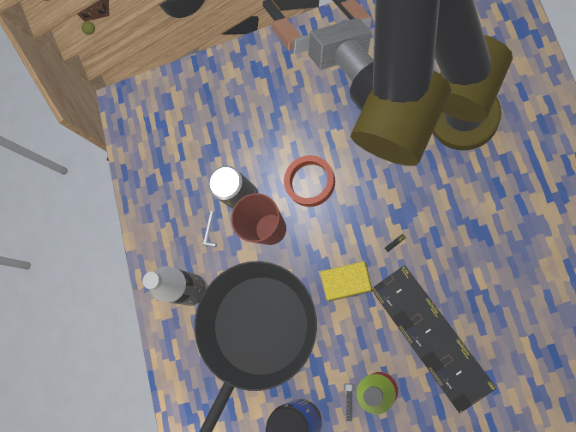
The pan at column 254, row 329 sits 44.5in from the camera.
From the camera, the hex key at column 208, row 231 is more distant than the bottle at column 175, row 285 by 6.2in.
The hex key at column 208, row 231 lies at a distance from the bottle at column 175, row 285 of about 7.4in.
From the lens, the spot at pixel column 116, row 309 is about 80.8in away.
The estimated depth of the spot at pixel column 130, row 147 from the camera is 50.6in.
